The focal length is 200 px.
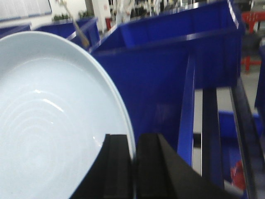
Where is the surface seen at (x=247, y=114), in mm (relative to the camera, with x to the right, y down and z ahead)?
(303, 57, 537)

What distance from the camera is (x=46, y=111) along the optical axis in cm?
16.0

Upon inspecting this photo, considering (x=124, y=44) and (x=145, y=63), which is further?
(x=124, y=44)

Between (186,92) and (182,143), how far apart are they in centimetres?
11.5

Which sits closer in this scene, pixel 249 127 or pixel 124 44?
pixel 249 127

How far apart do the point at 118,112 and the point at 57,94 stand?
5.1 cm

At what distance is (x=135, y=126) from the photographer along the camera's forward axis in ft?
1.890

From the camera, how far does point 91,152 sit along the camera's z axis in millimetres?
154

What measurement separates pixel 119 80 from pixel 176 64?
0.596ft

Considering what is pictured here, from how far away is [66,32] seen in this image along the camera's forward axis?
1143 mm

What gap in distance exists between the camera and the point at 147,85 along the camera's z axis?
0.620 m

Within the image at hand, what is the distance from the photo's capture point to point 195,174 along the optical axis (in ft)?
0.250

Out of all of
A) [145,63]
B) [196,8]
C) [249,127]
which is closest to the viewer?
[249,127]

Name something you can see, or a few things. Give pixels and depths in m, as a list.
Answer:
- pale blue-white plate (49, 120): 0.160 m

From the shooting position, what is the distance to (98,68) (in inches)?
5.65

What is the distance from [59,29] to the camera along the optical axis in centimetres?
114.9

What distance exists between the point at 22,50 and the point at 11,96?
41 millimetres

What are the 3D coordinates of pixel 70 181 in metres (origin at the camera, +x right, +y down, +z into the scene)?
(-0.047, 0.068, 0.156)
